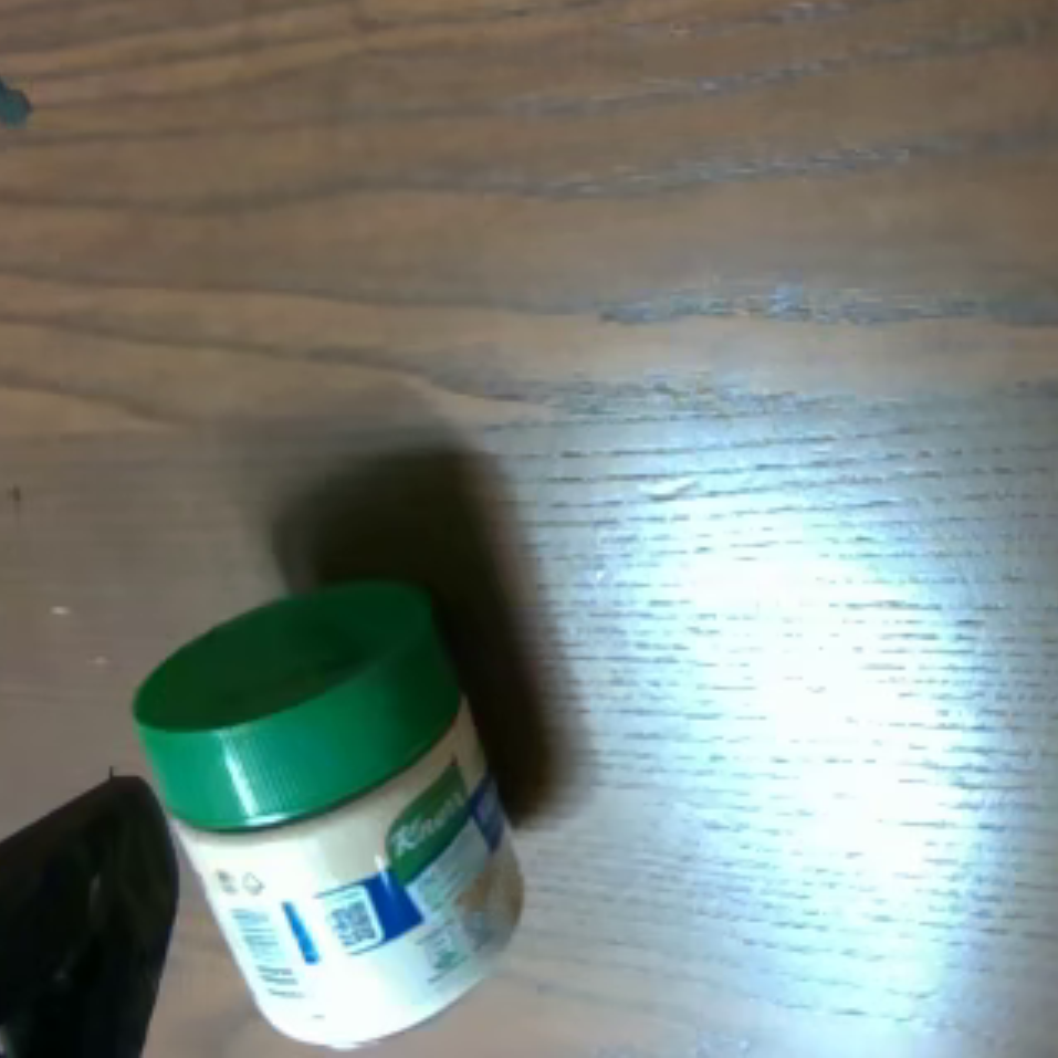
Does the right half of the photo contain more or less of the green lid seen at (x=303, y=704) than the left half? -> Less.
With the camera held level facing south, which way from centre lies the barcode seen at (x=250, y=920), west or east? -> East.
